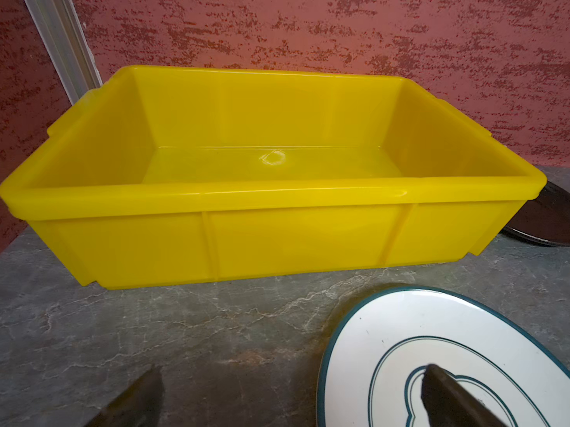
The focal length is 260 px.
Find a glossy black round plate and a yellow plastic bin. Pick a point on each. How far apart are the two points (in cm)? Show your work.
Glossy black round plate: at (553, 220), depth ≈ 31.5 cm
Yellow plastic bin: at (252, 201), depth ≈ 15.6 cm
Offset across the image ≈ 33.7 cm
Depth offset = 31.5 - 15.6 = 15.9 cm
Total distance = sqrt(offset across the image^2 + depth offset^2) = sqrt(33.7^2 + 15.9^2) = 37.3 cm
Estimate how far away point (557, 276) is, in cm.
26.7
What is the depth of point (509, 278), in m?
0.259
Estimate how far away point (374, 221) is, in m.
0.193
